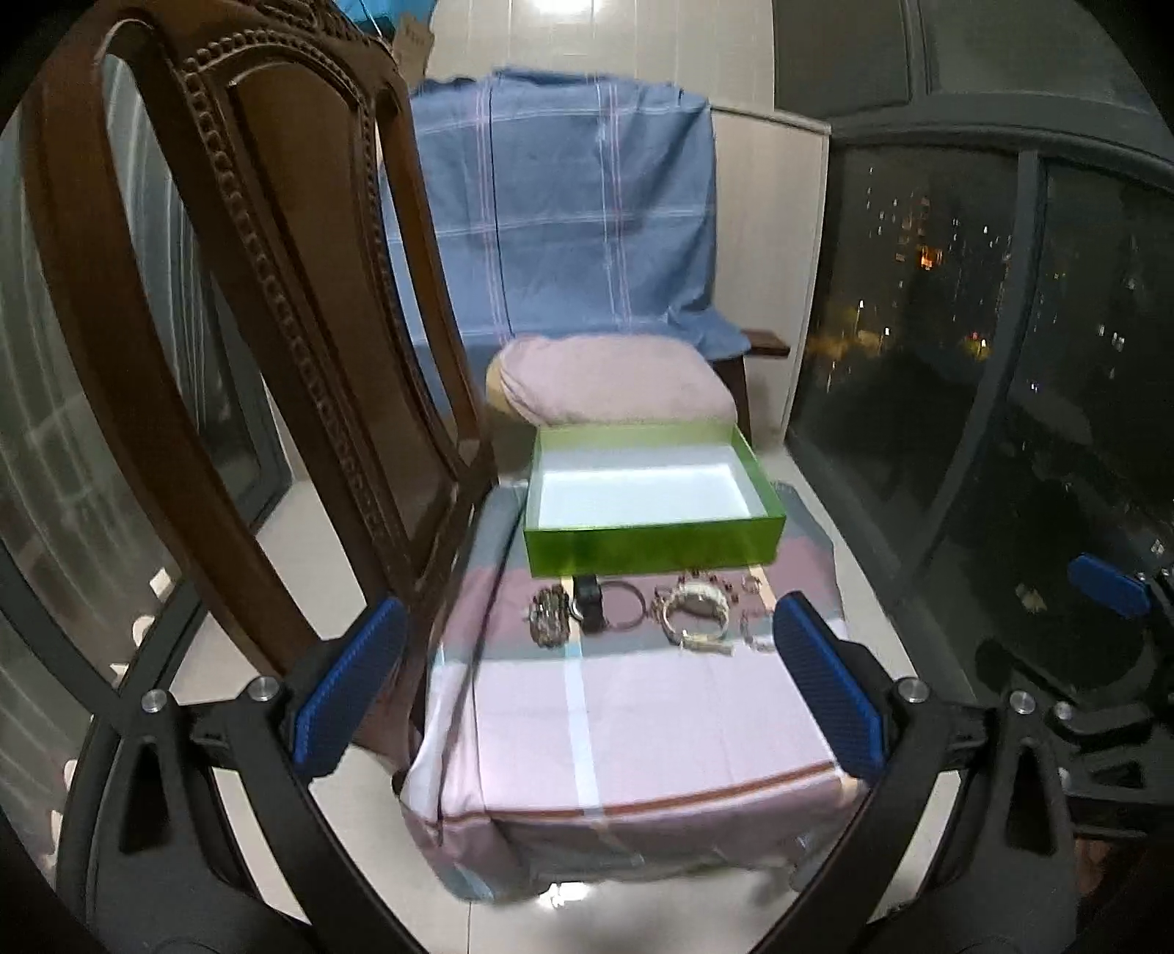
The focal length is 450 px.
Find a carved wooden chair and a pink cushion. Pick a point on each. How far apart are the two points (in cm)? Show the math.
Carved wooden chair: at (242, 307), depth ~ 18.5 cm
Pink cushion: at (609, 381), depth ~ 71.8 cm
Difference across the image ~ 23.3 cm
Depth difference = 71.8 - 18.5 = 53.3 cm
Distance = sqrt(difference across the image**2 + depth difference**2) = sqrt(23.3**2 + 53.3**2) = 58.2 cm
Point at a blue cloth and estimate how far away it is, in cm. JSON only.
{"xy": [564, 221], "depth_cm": 106.9}
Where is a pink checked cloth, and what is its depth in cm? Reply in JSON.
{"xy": [631, 726], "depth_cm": 33.1}
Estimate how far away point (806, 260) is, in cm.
115.9
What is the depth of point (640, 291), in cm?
116.5
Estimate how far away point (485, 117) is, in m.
0.897
